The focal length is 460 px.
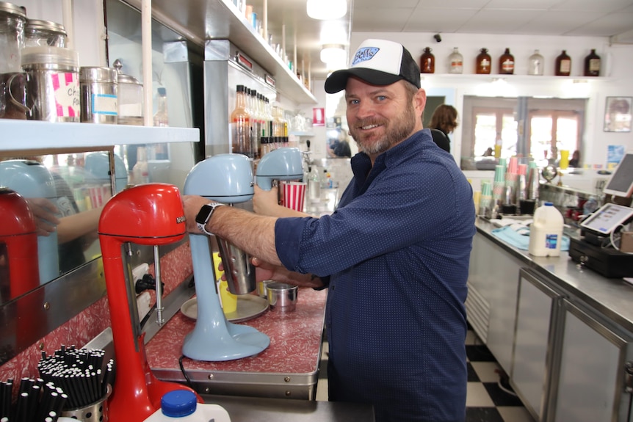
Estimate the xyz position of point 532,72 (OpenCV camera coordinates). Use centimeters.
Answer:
(291, -187, 616)

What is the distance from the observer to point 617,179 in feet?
8.60

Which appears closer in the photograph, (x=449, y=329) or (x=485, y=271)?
(x=449, y=329)

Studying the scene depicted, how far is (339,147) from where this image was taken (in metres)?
6.61

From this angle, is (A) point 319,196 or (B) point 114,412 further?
(A) point 319,196

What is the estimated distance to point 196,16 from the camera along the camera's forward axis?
1.62m

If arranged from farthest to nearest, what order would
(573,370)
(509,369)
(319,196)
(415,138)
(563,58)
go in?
(563,58) → (319,196) → (509,369) → (573,370) → (415,138)

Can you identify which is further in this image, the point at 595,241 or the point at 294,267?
the point at 595,241

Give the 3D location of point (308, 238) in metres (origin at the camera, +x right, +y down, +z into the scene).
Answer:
(-0.02, 0.07, 1.13)

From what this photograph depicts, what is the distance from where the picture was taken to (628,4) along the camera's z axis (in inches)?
193

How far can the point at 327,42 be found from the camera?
3.57 m

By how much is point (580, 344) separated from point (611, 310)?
290 millimetres

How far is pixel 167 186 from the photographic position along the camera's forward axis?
1.01m

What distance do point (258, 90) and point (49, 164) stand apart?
176 centimetres

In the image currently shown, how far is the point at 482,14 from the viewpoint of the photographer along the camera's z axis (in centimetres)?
530

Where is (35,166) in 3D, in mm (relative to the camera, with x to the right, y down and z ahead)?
(-643, -101, 1047)

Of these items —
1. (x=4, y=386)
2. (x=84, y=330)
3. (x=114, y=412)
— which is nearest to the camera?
(x=4, y=386)

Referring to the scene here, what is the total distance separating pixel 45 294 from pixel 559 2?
5525mm

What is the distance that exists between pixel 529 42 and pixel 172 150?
19.3ft

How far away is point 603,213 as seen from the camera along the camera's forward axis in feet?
8.03

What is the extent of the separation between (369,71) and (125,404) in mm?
1120

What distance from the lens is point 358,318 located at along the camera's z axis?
133 centimetres

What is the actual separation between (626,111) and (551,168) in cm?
327
